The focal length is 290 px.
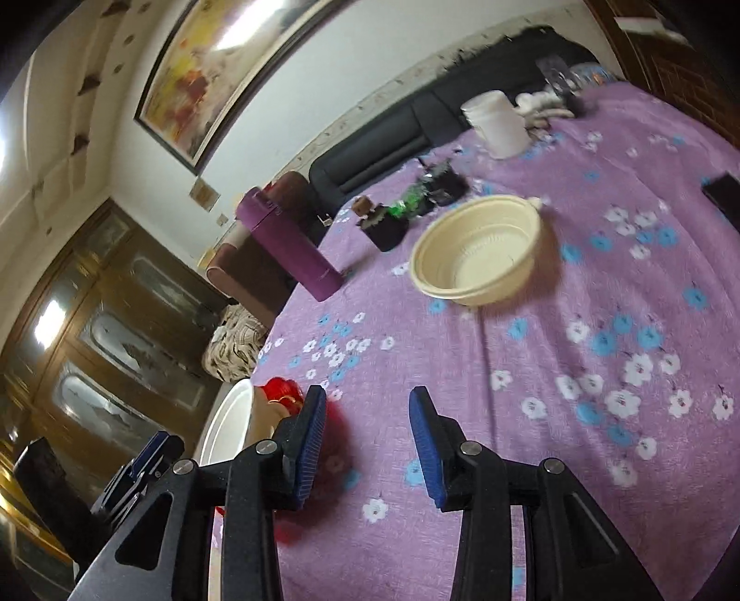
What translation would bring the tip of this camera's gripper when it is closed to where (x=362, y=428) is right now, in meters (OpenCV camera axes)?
(-0.004, 0.076, 0.149)

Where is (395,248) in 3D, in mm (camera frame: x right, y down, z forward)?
(49, -114, 451)

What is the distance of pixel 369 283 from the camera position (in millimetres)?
431

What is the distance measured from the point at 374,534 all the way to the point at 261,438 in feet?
0.425

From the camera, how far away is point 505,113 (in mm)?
324

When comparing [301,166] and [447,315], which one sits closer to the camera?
[447,315]

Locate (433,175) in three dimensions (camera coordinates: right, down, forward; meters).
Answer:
(0.108, -0.230, 0.405)

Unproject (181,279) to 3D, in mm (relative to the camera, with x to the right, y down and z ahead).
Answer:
(-2266, -494, 2942)

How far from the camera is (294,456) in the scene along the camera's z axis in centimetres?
7.5

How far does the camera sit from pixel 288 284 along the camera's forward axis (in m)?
1.620

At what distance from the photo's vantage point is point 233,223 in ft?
7.962

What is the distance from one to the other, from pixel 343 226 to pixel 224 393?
2780 millimetres

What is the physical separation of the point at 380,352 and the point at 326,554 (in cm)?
23.0

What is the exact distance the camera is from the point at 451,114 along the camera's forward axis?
3.546 feet

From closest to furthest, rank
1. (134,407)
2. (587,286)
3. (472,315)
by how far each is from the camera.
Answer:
(587,286) → (472,315) → (134,407)

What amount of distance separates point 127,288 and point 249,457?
11.581 ft

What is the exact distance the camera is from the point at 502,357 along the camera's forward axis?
0.220 metres

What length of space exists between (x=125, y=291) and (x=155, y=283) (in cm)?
40.4

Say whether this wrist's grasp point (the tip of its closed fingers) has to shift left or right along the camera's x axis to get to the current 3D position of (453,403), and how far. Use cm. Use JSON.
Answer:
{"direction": "right", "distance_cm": 7.4}

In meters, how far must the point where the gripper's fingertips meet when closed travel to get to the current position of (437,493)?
0.067

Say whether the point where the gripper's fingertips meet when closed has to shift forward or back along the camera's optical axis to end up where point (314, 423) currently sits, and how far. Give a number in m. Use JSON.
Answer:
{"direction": "back", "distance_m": 0.033}

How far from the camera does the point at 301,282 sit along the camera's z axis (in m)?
0.489

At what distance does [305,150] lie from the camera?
1.713 m

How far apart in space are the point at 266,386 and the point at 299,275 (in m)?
0.204

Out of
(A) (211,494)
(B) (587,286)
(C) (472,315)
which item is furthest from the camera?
(C) (472,315)

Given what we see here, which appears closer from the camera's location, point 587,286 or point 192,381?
point 587,286

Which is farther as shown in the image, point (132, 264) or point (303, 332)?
point (132, 264)
